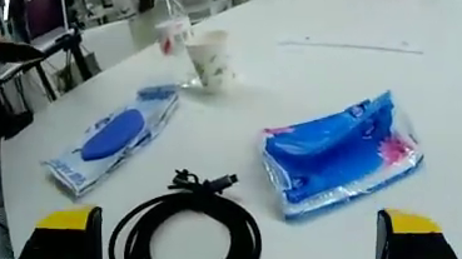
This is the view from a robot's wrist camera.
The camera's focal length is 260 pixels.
Poking the paper cup at pixel (208, 54) so it drifts toward the small blue tissue packet at pixel (328, 160): right or left side, as the camera sees it?
left
Is the x-value of the paper cup at pixel (208, 54) larger than that of the small blue tissue packet at pixel (328, 160) in the image?
no
Zoomed in at the bottom of this image and scrolling up, which of the small blue tissue packet at pixel (328, 160) or the paper cup at pixel (208, 54) comes into view first?
the small blue tissue packet
If you swept your eyes up from the bottom edge of the picture, which of the paper cup at pixel (208, 54) or the small blue tissue packet at pixel (328, 160) would you come to first?
the small blue tissue packet
